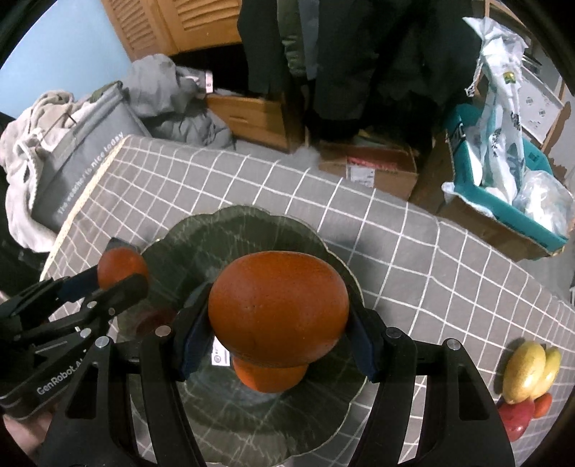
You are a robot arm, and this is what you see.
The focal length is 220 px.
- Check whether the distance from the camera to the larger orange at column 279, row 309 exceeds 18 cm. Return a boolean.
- False
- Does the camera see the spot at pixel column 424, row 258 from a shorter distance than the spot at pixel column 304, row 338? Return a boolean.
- False
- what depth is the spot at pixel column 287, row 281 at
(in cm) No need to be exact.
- 8 cm
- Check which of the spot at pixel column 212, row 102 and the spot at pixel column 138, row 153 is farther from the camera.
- The spot at pixel column 212, row 102
